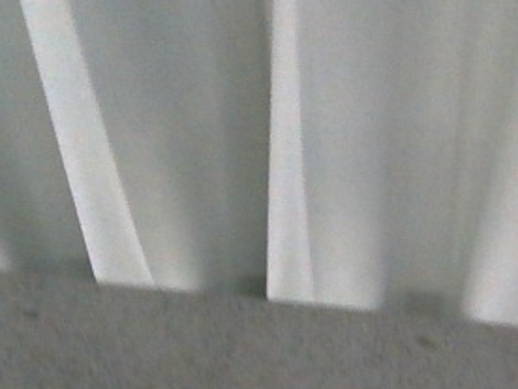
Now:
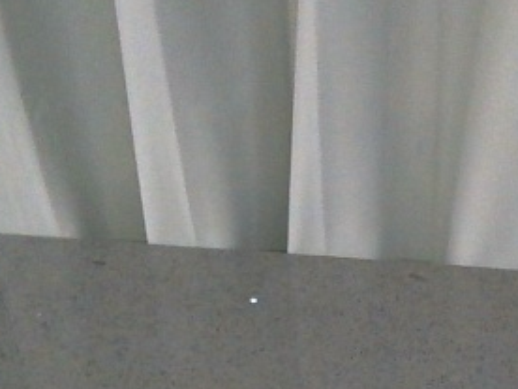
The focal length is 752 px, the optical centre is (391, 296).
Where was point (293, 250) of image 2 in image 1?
[274, 297]
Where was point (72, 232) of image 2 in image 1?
[1, 262]
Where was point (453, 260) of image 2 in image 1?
[470, 318]
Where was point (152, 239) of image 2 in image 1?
[100, 276]
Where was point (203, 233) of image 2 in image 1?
[161, 276]
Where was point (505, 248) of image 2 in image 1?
out of view
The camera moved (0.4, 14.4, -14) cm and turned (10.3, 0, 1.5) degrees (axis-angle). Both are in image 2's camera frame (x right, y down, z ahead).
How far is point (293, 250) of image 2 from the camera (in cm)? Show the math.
Same point in image 1: (274, 297)
Lens distortion: small
With the camera's turn undone = (274, 297) rotated by (-10.3, 0, -1.5) degrees = (274, 437)
Disparity in y = 437 - 250 = 187 px
Pixels from centre = 437 - 296 = 141 px
Depth = (focal length * move down - pixels from centre * move ahead) / disparity = (752 * 14.4 - 141 * (-14)) / 187 = (10828.8 - (-1974)) / 187 = 12802.8 / 187 = 68.5 cm
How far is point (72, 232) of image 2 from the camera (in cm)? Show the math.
Same point in image 1: (1, 262)
Lens distortion: small
With the camera's turn undone = (1, 262) rotated by (-10.3, 0, -1.5) degrees = (-2, 408)
Disparity in y = 408 - 232 = 176 px
Pixels from centre = 408 - 296 = 112 px
Depth = (focal length * move down - pixels from centre * move ahead) / disparity = (752 * 14.4 - 112 * (-14)) / 176 = (10828.8 - (-1568)) / 176 = 12396.8 / 176 = 70.4 cm
